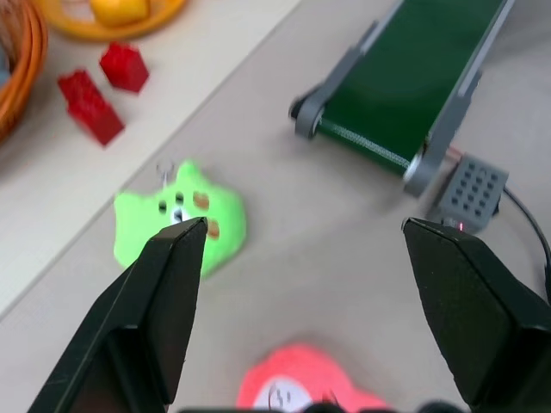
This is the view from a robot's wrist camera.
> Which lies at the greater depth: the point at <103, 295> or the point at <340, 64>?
The point at <340, 64>
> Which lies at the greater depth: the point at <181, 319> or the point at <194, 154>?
The point at <194, 154>
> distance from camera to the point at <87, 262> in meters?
About 0.285 m
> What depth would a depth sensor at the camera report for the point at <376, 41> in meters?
About 0.295 m
